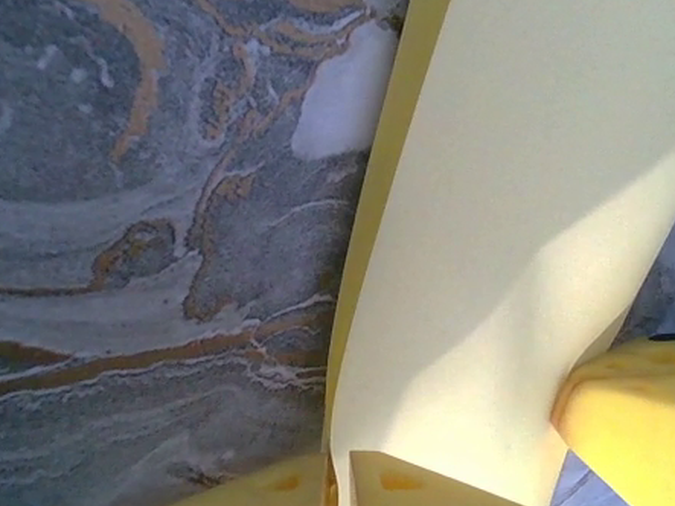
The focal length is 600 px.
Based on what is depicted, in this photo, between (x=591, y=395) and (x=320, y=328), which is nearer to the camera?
(x=320, y=328)

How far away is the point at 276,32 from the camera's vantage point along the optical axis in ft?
0.215

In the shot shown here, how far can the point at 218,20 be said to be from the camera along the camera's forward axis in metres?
0.061

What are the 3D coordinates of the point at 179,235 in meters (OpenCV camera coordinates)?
(-0.018, -0.002, 0.067)

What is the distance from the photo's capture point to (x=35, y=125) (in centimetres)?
5.4

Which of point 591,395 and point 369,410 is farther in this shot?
point 591,395

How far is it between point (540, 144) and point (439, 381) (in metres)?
0.046

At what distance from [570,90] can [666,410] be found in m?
0.070

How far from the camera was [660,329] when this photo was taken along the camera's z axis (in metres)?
0.173

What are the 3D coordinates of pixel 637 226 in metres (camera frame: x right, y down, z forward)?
(0.069, -0.006, 0.138)

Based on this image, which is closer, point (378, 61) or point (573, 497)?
point (378, 61)

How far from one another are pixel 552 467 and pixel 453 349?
0.240 ft

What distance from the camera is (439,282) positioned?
100mm

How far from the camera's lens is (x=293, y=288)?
0.264 feet

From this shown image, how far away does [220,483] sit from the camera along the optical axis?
0.086m

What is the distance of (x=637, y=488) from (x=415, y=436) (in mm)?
54

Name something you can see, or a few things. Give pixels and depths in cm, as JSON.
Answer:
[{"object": "paper", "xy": [549, 197], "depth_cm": 11.1}]

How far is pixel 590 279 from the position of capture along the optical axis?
13.3cm
